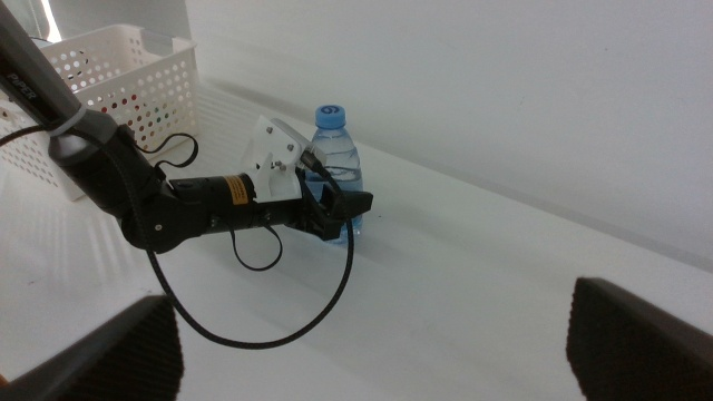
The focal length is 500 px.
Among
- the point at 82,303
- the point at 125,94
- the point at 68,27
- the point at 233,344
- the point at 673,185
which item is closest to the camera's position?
the point at 233,344

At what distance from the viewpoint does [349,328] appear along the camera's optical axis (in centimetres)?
51.2

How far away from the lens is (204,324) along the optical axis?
510 millimetres

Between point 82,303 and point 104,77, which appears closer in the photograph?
point 82,303

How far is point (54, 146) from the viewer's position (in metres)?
0.382

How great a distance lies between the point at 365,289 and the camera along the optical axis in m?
0.556

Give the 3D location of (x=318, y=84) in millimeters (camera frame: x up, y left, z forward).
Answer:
(204, 53, 861)

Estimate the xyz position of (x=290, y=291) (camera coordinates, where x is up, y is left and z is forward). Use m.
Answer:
(-0.096, 0.064, 0.549)

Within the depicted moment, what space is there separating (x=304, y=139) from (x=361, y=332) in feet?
0.661

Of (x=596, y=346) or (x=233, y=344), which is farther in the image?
(x=233, y=344)

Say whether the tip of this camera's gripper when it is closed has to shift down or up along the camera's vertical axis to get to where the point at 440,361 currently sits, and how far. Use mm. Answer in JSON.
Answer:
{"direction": "down", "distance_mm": 120}

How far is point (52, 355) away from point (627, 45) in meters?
0.673

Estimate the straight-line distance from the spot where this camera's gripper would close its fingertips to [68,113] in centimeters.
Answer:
34.3

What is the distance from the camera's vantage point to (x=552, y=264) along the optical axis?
0.598 meters

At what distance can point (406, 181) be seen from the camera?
0.732 metres

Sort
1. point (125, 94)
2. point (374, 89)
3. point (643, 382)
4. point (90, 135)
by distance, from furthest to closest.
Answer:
point (374, 89) > point (125, 94) > point (90, 135) > point (643, 382)

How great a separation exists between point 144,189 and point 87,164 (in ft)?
0.152

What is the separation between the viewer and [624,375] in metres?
0.093

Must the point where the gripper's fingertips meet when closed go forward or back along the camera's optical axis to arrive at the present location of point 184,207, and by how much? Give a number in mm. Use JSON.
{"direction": "forward", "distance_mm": 324}

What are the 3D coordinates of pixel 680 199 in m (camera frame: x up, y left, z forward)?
(0.004, -0.397, 0.605)

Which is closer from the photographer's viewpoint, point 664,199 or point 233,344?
point 233,344

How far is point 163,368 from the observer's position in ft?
0.373

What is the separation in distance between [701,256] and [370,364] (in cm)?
44.9

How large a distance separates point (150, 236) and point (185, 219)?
32 mm

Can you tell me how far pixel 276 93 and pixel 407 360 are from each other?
1.995 feet

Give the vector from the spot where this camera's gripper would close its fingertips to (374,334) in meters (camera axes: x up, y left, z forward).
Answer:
(-0.100, -0.019, 0.388)

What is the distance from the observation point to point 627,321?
9.7cm
